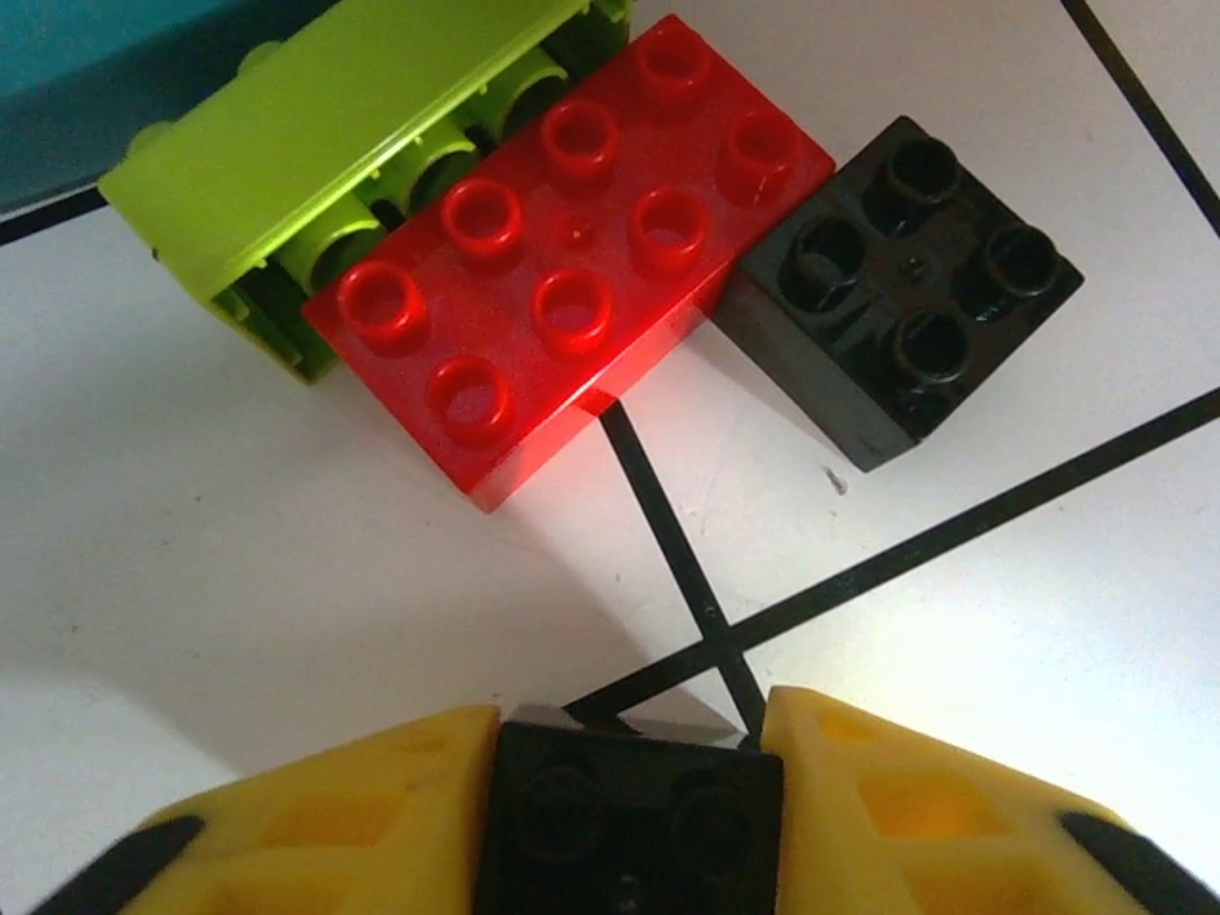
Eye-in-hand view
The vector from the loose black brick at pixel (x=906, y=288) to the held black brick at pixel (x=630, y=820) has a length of 6.9 cm.
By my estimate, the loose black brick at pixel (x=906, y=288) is 9.1 cm from the camera.
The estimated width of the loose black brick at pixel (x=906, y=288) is 3.6 cm.
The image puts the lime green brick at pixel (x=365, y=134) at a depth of 8.2 cm.
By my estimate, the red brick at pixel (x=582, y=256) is 9.2 cm from the camera.
